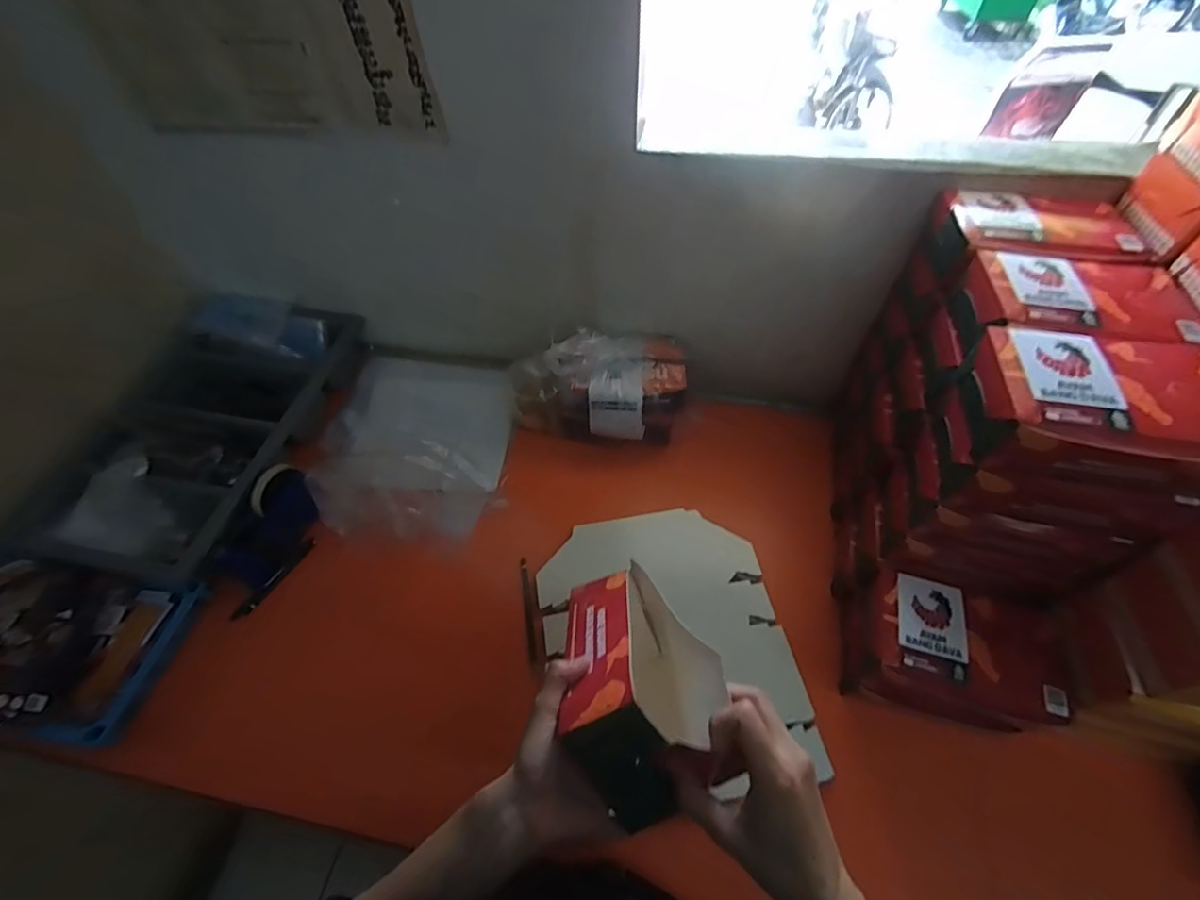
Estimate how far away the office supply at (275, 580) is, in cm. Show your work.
Opposite edges: (313, 537), (233, 619)
Actual size ≈ 16.0 cm
Size in the image = √((313 − 233)² + (619 − 537)²) = 115 px
Focal length ≈ 530 px
Depth = focal length × actual size / size in the image = 530 × 16.0 / 115 = 73.7 cm
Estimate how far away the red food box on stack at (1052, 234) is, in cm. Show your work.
Opposite edges: (927, 255), (1143, 240)
Actual size ≈ 23.4 cm
Size in the image = √((1143 − 927)² + (255 − 240)²) = 217 px
Depth = focal length × actual size / size in the image = 530 × 23.4 / 217 = 57.2 cm
